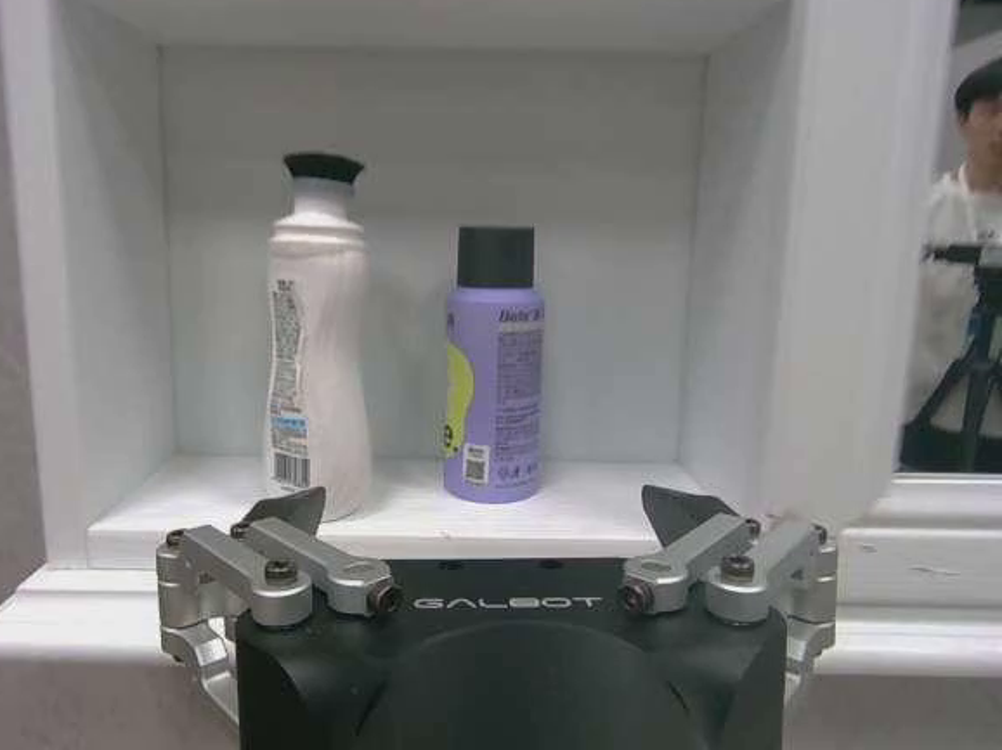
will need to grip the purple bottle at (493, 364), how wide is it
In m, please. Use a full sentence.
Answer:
The real width of the purple bottle at (493, 364) is roughly 0.041 m.
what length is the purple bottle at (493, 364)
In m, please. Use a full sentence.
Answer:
In real life, the purple bottle at (493, 364) is about 0.120 m long.
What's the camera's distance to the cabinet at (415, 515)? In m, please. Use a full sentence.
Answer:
The depth of the cabinet at (415, 515) is 0.289 m.
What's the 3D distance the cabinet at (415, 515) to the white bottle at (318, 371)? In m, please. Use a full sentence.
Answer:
The 3D distance between the cabinet at (415, 515) and the white bottle at (318, 371) comes to 0.075 m.
